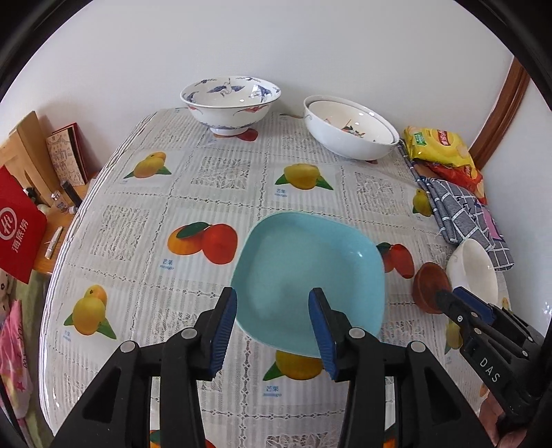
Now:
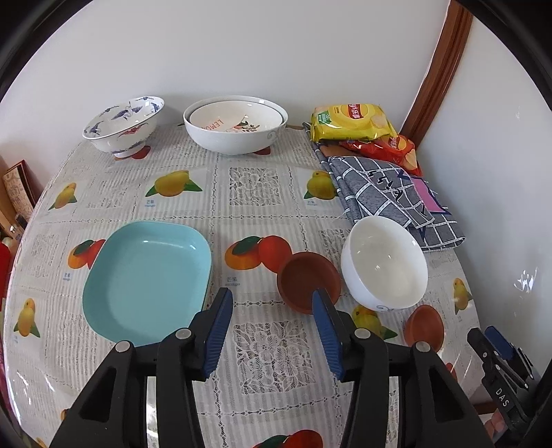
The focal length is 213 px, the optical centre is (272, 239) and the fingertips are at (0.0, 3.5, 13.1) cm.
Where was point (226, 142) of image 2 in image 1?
[352, 145]
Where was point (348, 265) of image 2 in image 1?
[459, 280]
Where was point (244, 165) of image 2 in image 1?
[365, 172]
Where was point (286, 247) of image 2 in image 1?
[409, 256]
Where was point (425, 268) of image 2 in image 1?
[497, 288]
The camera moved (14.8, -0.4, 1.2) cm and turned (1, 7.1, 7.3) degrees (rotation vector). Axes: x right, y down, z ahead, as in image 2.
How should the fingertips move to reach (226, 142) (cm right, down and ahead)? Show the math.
Same point in image 1: (352, 145)
Lens distortion: too large to triangulate
Estimated depth ≈ 30.2 cm
Right of the camera ≈ -7.2 cm
Down from the camera ≈ -15.2 cm
Offset = (right, down, depth) - fingertips = (-7.2, -15.2, 30.2) - (0.0, 3.5, 13.1) = (-7.2, -18.7, 17.1) cm
Would closing now pinch that exact spot? no
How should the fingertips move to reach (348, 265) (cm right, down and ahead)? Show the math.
Same point in image 1: (459, 280)
Lens distortion: too large to triangulate
Estimated depth ≈ 21.1 cm
Right of the camera ≈ 7.9 cm
Down from the camera ≈ 2.6 cm
Offset = (right, down, depth) - fingertips = (7.9, 2.6, 21.1) - (0.0, 3.5, 13.1) = (7.9, -0.9, 8.0) cm
Would closing now pinch that exact spot? no
